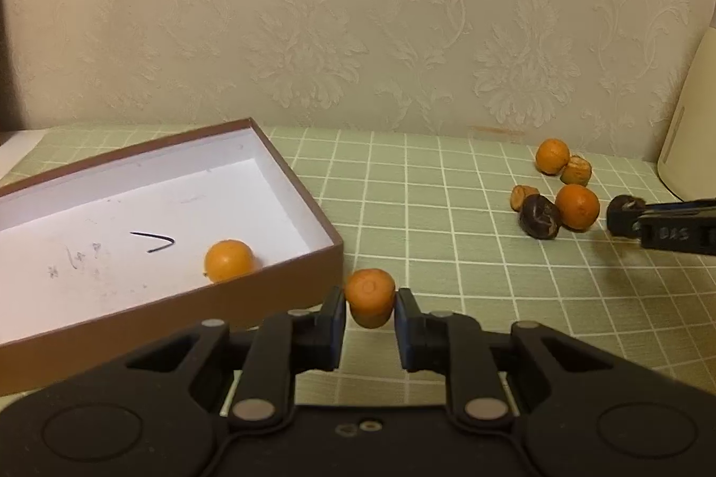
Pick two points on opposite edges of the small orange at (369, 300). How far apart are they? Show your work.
Physical size ≈ 2.3 cm
Opposite edges: (369, 268), (369, 328)
Size in pixels = 328 − 268 = 60 px
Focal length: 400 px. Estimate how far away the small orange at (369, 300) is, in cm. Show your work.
Distance from the camera = focal length × physical size / size in pixels = 400 × 2.3 / 60 = 15.3 cm
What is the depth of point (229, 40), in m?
0.42
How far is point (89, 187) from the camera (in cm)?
30.9
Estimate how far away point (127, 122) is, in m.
0.48
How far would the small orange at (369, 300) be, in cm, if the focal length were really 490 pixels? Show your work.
Distance from the camera = focal length × physical size / size in pixels = 490 × 2.3 / 60 = 18.8 cm
